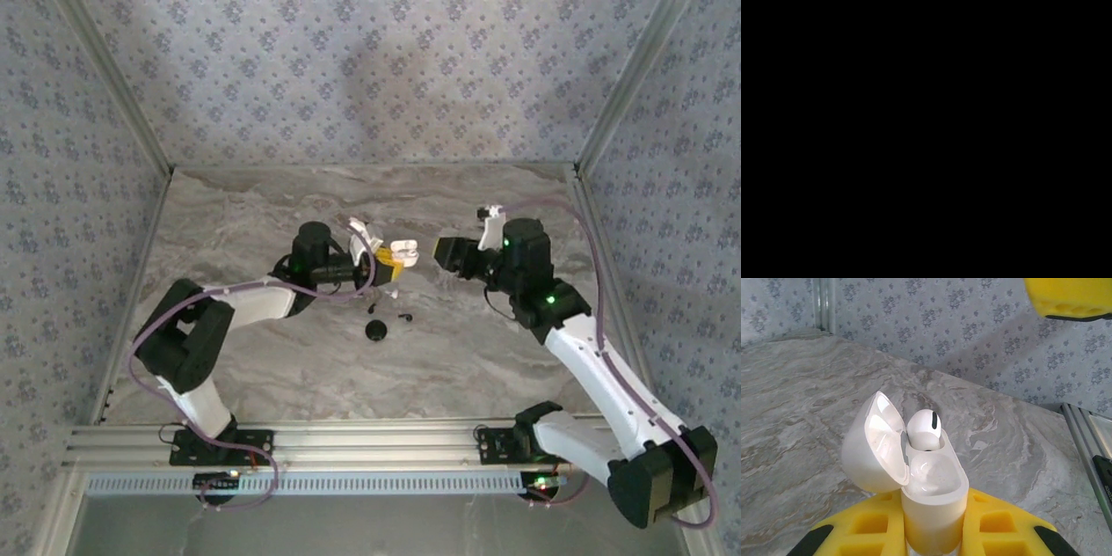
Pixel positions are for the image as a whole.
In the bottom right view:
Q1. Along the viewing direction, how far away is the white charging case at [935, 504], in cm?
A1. Somewhere near 6.1cm.

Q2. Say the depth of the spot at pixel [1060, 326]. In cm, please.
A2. Depth: 53.3cm.

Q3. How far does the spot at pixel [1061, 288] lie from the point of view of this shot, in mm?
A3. It's about 117mm away.

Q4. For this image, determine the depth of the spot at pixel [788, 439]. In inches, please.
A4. Looks like 12.2in.

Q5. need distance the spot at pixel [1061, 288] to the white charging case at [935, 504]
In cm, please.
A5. About 12.5cm, straight-line.

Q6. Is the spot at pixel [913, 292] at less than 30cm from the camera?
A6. No.

